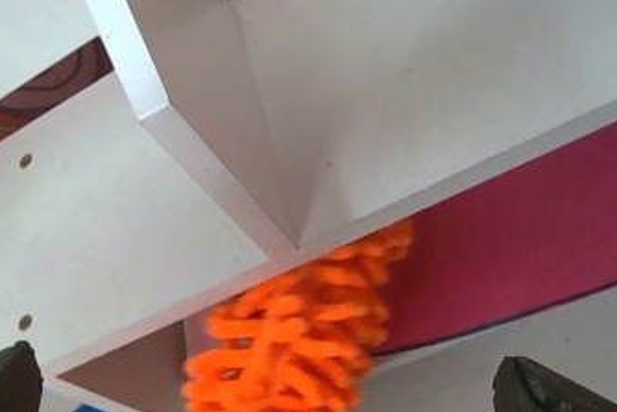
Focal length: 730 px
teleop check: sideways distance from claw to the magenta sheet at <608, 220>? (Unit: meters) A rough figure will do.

right by 0.15 m

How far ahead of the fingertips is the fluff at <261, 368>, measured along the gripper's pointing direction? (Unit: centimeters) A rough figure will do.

8 cm

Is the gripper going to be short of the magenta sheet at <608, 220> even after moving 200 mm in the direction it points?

no

